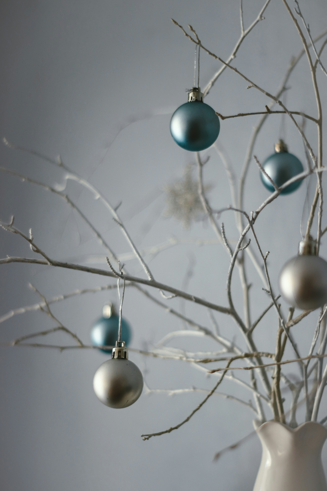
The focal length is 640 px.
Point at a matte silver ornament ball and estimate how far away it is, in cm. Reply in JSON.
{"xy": [118, 380], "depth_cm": 47.3}
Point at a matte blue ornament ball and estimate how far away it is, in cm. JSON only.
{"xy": [194, 123], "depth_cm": 47.5}
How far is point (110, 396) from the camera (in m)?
0.475
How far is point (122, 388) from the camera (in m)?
0.473
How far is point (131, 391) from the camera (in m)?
0.477
